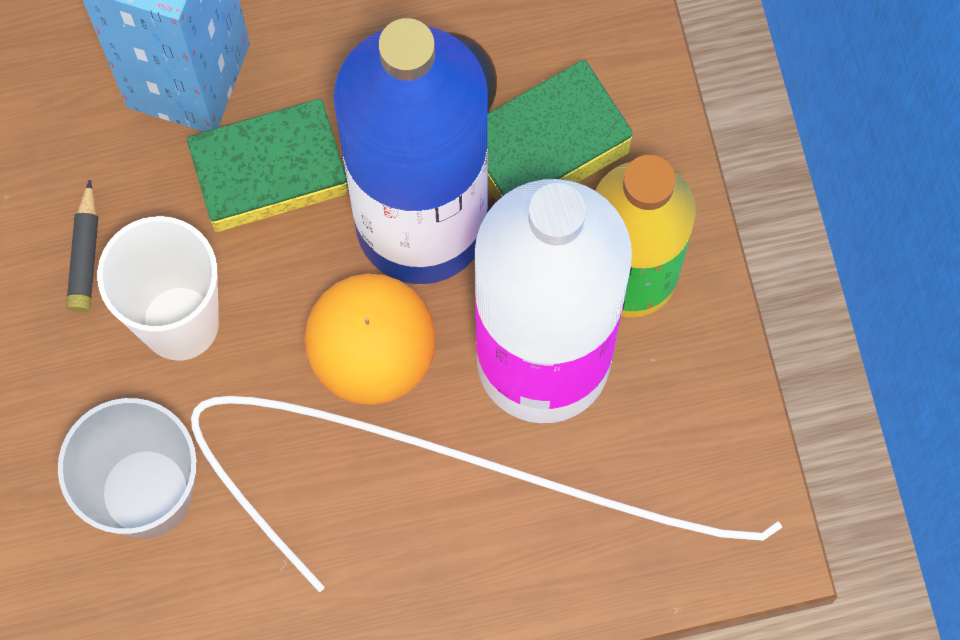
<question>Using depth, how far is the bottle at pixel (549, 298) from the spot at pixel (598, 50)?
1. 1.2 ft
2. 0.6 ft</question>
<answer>1</answer>
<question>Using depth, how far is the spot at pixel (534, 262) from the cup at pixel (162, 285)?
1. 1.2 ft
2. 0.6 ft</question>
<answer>1</answer>
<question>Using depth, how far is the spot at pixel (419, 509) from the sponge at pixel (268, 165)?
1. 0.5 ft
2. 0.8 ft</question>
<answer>2</answer>
